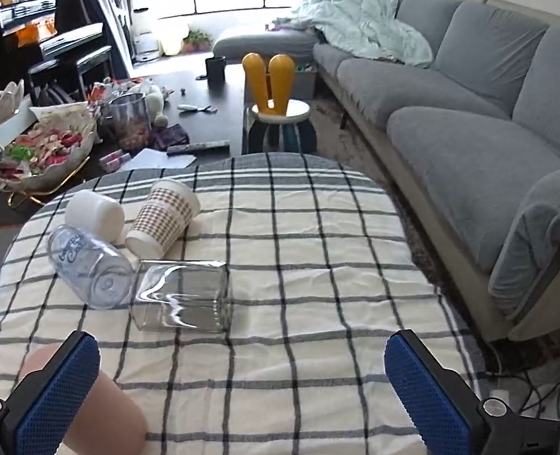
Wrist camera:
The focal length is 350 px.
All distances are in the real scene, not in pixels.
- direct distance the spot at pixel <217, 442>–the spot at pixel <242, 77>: 142.3 centimetres
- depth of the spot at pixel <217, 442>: 24.6 centimetres
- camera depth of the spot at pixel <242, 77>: 139.9 centimetres
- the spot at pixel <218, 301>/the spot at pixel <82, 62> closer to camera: the spot at pixel <218, 301>
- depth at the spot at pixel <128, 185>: 55.4 centimetres
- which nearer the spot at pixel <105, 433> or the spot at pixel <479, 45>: the spot at pixel <105, 433>
